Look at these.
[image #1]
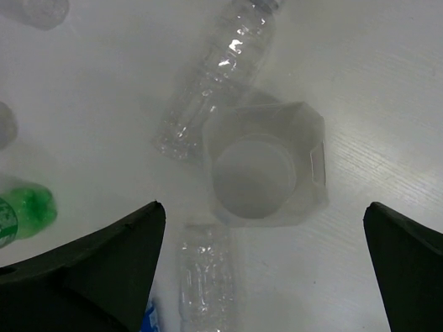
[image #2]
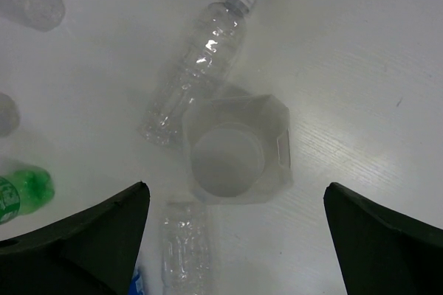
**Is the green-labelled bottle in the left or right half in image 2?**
Left

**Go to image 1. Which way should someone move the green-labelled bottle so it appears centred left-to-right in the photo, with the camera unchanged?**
Right

